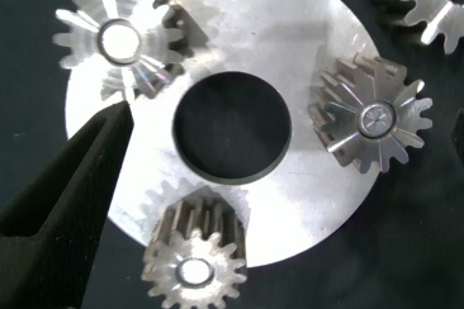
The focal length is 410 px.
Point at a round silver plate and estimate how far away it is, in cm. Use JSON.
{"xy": [271, 25], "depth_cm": 16.4}
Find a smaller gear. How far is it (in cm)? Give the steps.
Location: (195, 266)
Endpoints: (145, 257), (244, 257)
Apparent size = 244 - 145 = 99 px
Real size: about 3.9 cm
Distance = focal length * real size / apparent size = 410 * 3.9 / 99 = 16.2 cm
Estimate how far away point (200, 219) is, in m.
0.171
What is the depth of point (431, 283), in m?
0.215
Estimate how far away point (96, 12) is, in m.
0.131
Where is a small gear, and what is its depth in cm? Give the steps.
Location: (122, 42)
Endpoints: (53, 38), (183, 38)
Apparent size = 183 - 53 = 130 px
Real size: about 4.2 cm
Distance = focal length * real size / apparent size = 410 * 4.2 / 130 = 13.2 cm
